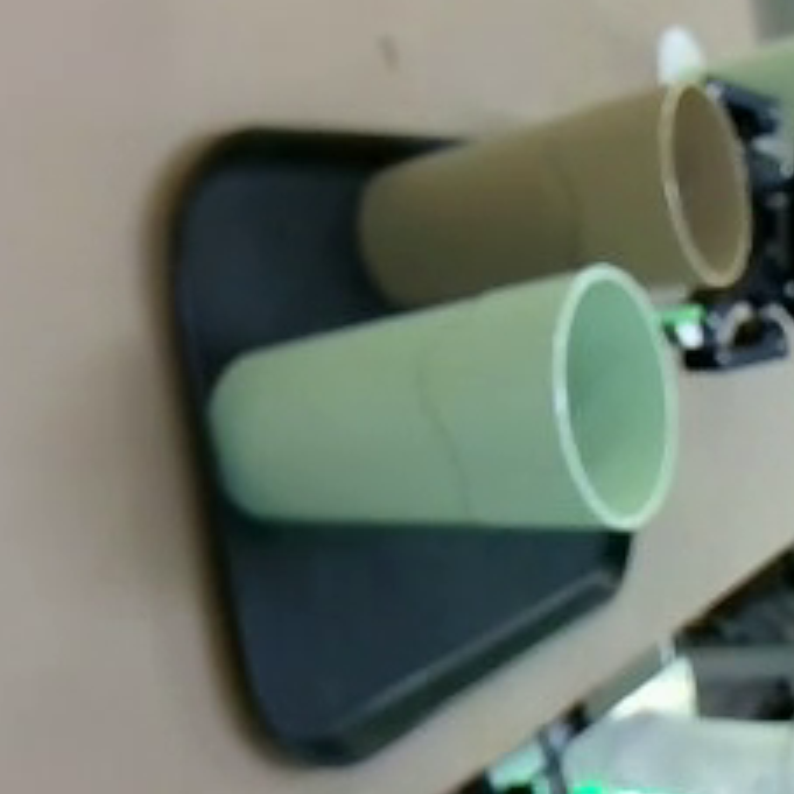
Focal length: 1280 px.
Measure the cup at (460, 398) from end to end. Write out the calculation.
Physical size ≈ 17.2 cm
Edges: (211, 398), (673, 398)
Size in the image = 673 − 211 = 462 px
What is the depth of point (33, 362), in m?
0.406
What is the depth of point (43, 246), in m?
0.412
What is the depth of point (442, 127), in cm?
63.9
